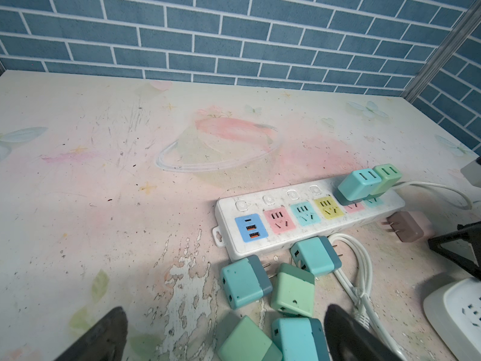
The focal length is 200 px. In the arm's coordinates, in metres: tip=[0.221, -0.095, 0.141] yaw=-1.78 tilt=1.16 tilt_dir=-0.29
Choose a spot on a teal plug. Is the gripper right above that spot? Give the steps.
Teal plug: pixel (298, 337)
Going straight down, the gripper lands at: (197, 347)
Gap right in the picture ≈ 0.096 m
Gap up in the picture ≈ 0.005 m
Picture right, in the arm's axes = (cos(yaw), sin(yaw)) = (cos(-1.78), sin(-1.78)) = (-0.208, -0.978)
Picture up, in the arm's axes = (-sin(yaw), cos(yaw)) = (0.978, -0.208)
Move = gap right * picture right + gap up * picture up = 0.096 * (-0.208, -0.978) + 0.005 * (0.978, -0.208) = (-0.015, -0.095) m
Target = tip + move = (0.221, -0.095) + (-0.015, -0.095) = (0.206, -0.190) m
Length of the move = sqrt((-0.015)^2 + (-0.095)^2) = 0.096 m
Lined up (within 0.02 m)? 0.096 >= 0.02, so no
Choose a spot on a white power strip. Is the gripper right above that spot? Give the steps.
White power strip: pixel (266, 220)
Going straight down, the gripper lands at: (197, 347)
Gap right in the picture ≈ 0.079 m
Gap up in the picture ≈ 0.127 m
Picture right, in the arm's axes = (cos(yaw), sin(yaw)) = (cos(-1.78), sin(-1.78)) = (-0.208, -0.978)
Picture up, in the arm's axes = (-sin(yaw), cos(yaw)) = (0.978, -0.208)
Move = gap right * picture right + gap up * picture up = 0.079 * (-0.208, -0.978) + 0.127 * (0.978, -0.208) = (0.108, -0.104) m
Target = tip + move = (0.221, -0.095) + (0.108, -0.104) = (0.329, -0.199) m
Length of the move = sqrt(0.108^2 + (-0.104)^2) = 0.150 m
Lined up (within 0.02 m)? 0.150 >= 0.02, so no
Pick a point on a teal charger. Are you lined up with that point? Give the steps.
Teal charger: pixel (244, 279)
Going straight down, the gripper lands at: (197, 347)
Gap right in the picture ≈ 0.045 m
Gap up in the picture ≈ 0.056 m
Picture right, in the arm's axes = (cos(yaw), sin(yaw)) = (cos(-1.78), sin(-1.78)) = (-0.208, -0.978)
Picture up, in the arm's axes = (-sin(yaw), cos(yaw)) = (0.978, -0.208)
Move = gap right * picture right + gap up * picture up = 0.045 * (-0.208, -0.978) + 0.056 * (0.978, -0.208) = (0.045, -0.056) m
Target = tip + move = (0.221, -0.095) + (0.045, -0.056) = (0.266, -0.151) m
Length of the move = sqrt(0.045^2 + (-0.056)^2) = 0.072 m
Lined up (within 0.02 m)? 0.072 >= 0.02, so no
